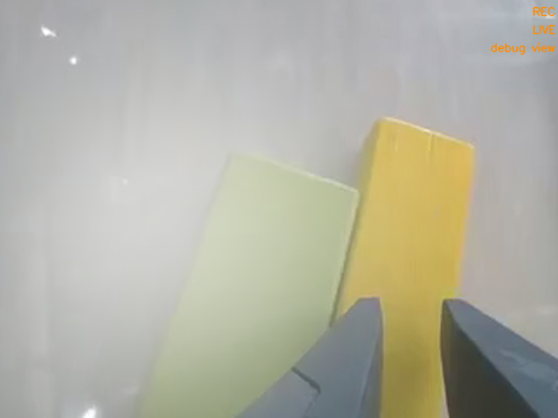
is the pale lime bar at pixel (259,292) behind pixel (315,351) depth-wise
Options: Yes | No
Yes
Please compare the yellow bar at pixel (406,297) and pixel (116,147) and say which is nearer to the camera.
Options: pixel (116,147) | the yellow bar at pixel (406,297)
the yellow bar at pixel (406,297)
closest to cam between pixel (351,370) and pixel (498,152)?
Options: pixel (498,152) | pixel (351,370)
pixel (351,370)
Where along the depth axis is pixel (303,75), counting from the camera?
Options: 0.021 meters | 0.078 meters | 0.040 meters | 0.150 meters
0.150 meters
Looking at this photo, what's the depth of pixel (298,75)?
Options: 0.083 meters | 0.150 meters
0.150 meters
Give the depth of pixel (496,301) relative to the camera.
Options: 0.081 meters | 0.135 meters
0.135 meters
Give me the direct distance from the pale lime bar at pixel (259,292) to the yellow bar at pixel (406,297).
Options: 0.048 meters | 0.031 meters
0.031 meters
